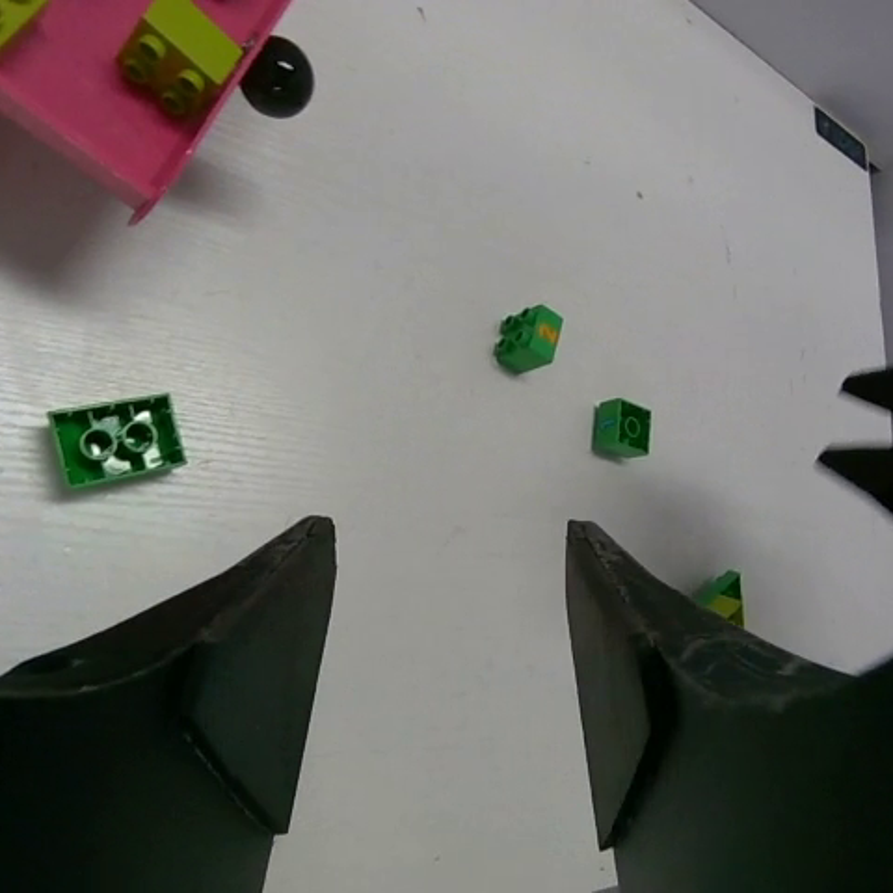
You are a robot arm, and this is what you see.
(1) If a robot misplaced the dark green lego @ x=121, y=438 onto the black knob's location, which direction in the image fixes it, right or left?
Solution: Left.
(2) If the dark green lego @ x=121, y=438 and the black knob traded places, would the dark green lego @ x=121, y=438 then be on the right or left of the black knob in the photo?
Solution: Right.
